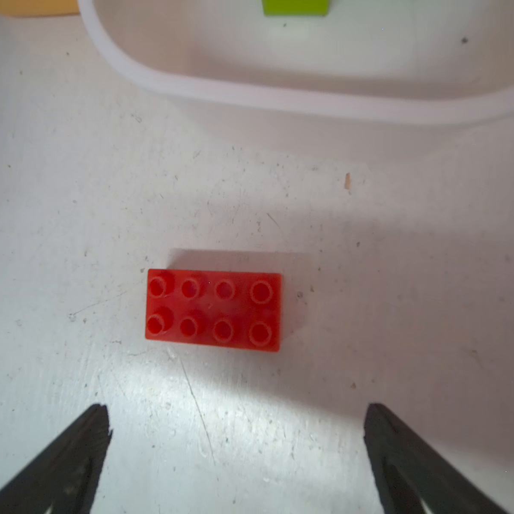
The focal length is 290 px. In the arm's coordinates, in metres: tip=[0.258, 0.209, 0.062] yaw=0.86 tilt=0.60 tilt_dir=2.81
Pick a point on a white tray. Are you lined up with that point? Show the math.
White tray: pixel (327, 102)
Going straight down, the gripper lands at: (255, 372)
Gap right in the image ~ 0.032 m
Gap up in the image ~ 0.087 m
Image right, in the arm's axes = (cos(yaw), sin(yaw)) = (cos(0.86), sin(0.86)) = (0.652, 0.758)
Image up, in the arm's axes = (-sin(yaw), cos(yaw)) = (-0.758, 0.652)
Move = gap right * image right + gap up * image up = 0.032 * (0.652, 0.758) + 0.087 * (-0.758, 0.652) = (-0.045, 0.081) m
New position = tip + move = (0.258, 0.209) + (-0.045, 0.081) = (0.213, 0.290) m
Distance to move = sqrt((-0.045)**2 + 0.081**2) = 0.093 m
Lined up (within 0.02 m)? 0.093 >= 0.02, so no
